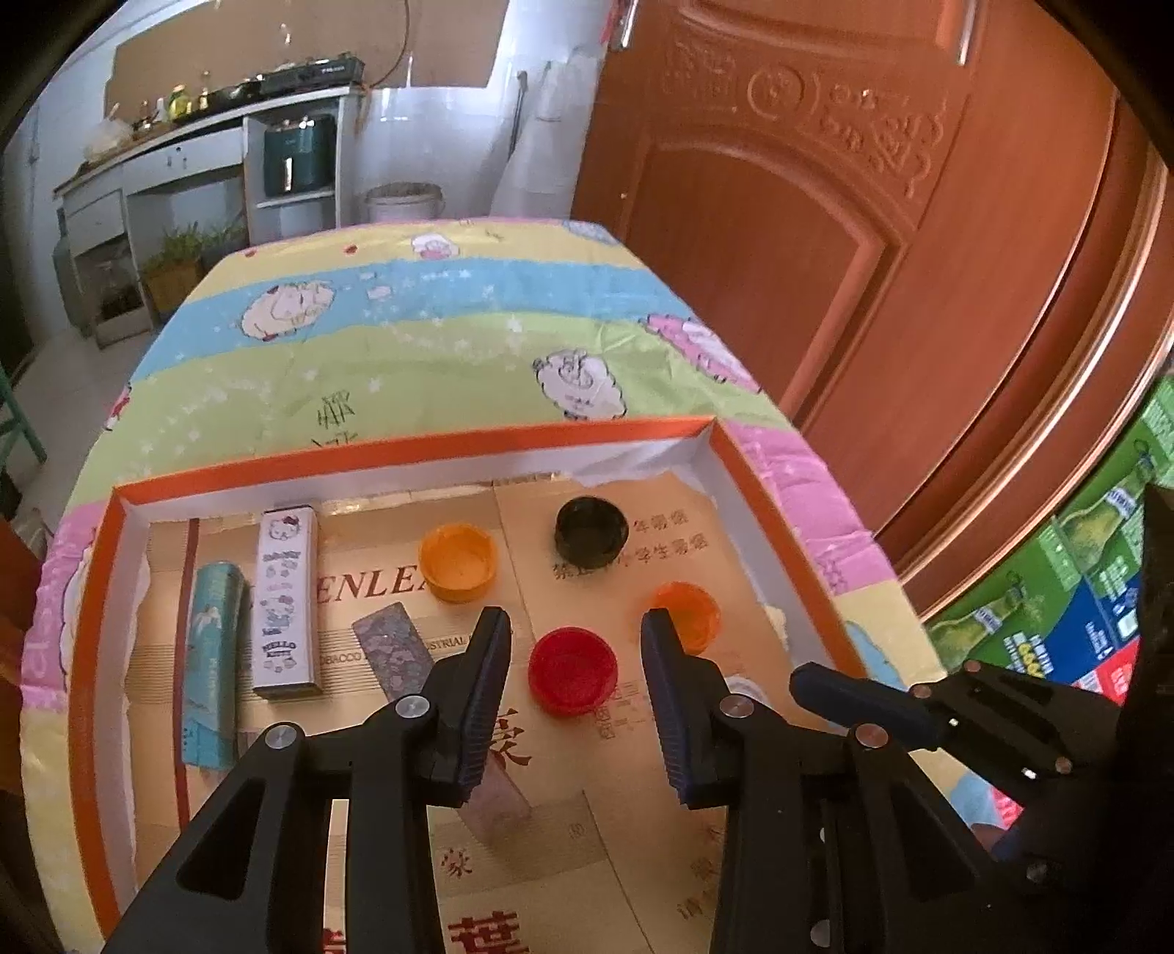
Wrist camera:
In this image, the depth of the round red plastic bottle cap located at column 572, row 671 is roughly 15cm.
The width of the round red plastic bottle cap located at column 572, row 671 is 3cm.
